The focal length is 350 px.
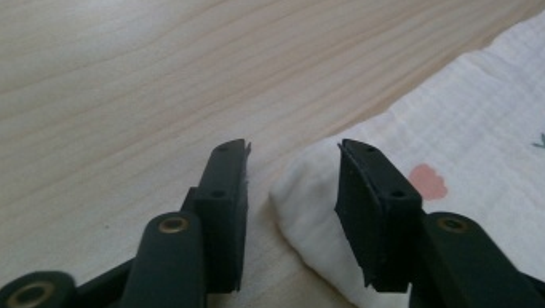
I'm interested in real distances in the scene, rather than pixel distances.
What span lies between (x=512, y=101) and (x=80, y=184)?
0.185 metres

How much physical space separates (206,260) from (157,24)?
0.106 metres

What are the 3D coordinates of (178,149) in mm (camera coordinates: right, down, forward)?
(-32, -2, 116)

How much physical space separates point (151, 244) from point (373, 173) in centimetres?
4.9

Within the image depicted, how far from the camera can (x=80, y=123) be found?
0.112 m

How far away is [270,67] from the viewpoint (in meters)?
0.141

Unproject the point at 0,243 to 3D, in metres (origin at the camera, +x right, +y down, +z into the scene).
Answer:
(-0.074, 0.024, 0.091)

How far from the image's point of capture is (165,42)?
0.135m

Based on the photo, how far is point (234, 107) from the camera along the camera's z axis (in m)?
0.128

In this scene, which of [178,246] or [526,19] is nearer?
[178,246]

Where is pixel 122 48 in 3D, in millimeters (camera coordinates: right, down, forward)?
(-57, -40, 129)

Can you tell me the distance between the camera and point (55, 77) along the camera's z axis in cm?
11.7

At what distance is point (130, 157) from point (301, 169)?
0.180 feet

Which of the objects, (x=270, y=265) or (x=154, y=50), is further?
(x=154, y=50)

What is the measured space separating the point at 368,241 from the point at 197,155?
64 millimetres

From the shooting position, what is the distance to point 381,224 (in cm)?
6.9

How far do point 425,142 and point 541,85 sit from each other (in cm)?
8.5

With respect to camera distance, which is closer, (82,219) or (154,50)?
(82,219)

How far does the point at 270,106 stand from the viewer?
0.435 ft

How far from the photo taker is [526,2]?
211 mm

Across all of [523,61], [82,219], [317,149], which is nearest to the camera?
[82,219]

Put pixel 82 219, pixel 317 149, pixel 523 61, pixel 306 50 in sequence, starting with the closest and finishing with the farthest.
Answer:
pixel 82 219, pixel 317 149, pixel 306 50, pixel 523 61

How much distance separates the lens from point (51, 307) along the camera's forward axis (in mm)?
52
